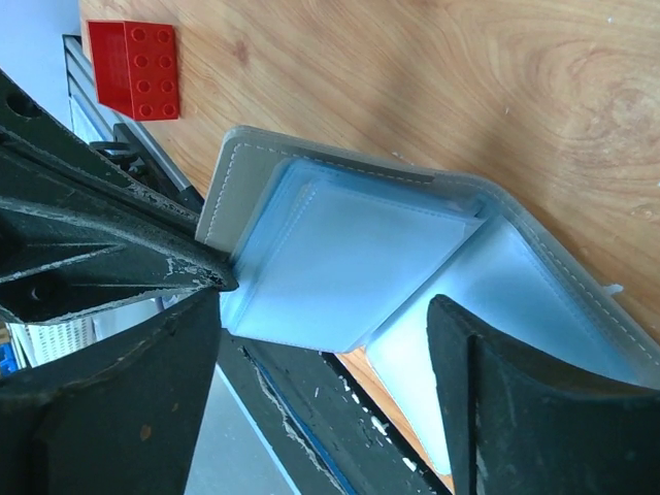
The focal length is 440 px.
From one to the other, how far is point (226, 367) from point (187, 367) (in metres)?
0.255

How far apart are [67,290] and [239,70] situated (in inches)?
6.07

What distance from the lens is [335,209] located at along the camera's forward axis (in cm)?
12.9

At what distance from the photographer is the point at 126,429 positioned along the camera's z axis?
85 mm

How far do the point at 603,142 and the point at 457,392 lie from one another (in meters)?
0.078

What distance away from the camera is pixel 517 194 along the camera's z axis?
0.459 ft

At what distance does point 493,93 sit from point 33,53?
60.7cm

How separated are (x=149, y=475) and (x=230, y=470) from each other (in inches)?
14.15

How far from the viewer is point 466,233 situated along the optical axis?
142 millimetres

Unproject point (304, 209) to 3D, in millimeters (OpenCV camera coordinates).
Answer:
(-7, -11, 129)

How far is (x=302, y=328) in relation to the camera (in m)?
0.175

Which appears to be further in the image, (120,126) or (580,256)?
(120,126)

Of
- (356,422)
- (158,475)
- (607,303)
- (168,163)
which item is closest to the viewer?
(158,475)

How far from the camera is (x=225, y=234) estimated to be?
0.135m

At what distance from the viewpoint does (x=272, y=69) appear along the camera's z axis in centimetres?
22.9

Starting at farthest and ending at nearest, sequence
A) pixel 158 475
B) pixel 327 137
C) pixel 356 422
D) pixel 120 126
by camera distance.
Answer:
1. pixel 120 126
2. pixel 356 422
3. pixel 327 137
4. pixel 158 475

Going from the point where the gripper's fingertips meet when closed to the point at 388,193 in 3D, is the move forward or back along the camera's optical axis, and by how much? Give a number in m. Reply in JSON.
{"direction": "back", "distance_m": 0.021}

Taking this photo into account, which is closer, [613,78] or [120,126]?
[613,78]

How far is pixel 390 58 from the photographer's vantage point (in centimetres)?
16.7

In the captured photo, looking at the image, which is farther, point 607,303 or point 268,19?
point 268,19

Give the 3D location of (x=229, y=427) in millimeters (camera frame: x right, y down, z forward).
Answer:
(-88, 158, 391)

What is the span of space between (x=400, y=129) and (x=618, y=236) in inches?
3.35

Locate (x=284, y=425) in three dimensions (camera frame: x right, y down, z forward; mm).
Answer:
(-30, 119, 296)

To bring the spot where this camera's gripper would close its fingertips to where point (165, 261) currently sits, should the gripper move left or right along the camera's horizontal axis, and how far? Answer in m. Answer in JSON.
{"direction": "left", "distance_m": 0.050}

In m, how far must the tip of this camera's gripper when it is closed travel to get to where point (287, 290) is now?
0.014

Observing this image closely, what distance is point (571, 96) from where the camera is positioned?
12.1cm

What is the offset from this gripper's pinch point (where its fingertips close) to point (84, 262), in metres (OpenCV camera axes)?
(-0.081, -0.012, 0.001)
